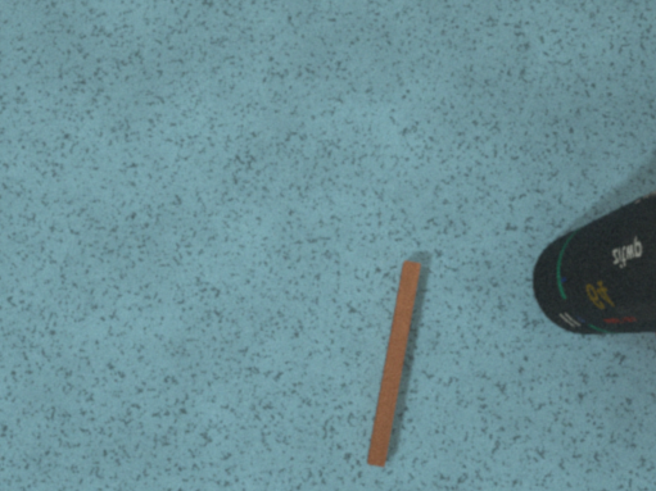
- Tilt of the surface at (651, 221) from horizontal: 90°
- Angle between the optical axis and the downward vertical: 10°
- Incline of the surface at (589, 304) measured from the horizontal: 90°
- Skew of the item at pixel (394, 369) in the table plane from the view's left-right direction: 79°
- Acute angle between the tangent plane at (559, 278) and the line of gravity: 0°
